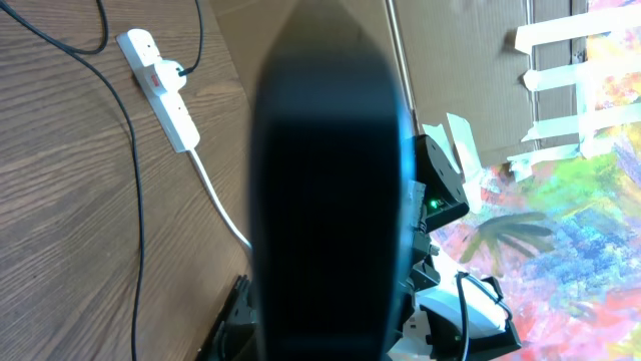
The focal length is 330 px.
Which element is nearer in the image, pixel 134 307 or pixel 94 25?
pixel 134 307

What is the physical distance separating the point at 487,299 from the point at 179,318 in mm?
445

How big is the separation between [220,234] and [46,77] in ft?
1.246

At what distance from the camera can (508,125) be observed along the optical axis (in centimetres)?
89.6

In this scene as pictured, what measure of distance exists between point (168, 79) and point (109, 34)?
0.337 feet

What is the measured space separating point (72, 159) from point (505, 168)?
1015 mm

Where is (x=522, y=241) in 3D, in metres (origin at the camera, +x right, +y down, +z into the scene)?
(0.659, 0.196, 1.058)

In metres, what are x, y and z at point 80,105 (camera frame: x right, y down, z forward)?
(-0.312, -0.098, 0.418)

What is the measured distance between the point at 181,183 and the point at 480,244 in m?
0.952

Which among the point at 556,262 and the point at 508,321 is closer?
the point at 508,321

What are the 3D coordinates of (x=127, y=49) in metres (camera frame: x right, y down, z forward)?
(-0.304, -0.207, 0.507)

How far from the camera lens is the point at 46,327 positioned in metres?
0.328

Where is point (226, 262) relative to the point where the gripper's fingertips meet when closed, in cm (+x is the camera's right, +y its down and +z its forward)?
(-19.0, 13.0, 56.2)

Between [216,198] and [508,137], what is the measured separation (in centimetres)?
79.5

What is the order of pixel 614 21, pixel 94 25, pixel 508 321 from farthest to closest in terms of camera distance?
pixel 614 21 > pixel 94 25 > pixel 508 321

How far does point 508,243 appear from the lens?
3.505 ft

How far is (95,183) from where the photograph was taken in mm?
416

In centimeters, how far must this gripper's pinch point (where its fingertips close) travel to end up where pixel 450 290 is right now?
29.8

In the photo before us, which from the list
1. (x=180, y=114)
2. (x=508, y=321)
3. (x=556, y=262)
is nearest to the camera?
(x=508, y=321)

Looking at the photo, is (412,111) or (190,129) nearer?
(190,129)

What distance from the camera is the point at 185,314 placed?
1.691 feet

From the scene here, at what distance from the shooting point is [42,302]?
1.079ft

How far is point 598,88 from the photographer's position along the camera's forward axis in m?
0.825

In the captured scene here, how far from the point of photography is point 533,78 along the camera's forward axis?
2.737 feet

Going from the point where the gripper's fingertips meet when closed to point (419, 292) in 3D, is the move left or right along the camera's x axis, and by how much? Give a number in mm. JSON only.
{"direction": "right", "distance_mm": 100}

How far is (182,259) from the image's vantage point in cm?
53.8

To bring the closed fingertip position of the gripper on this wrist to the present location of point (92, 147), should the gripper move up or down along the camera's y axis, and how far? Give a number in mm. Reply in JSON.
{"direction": "up", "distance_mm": 77}
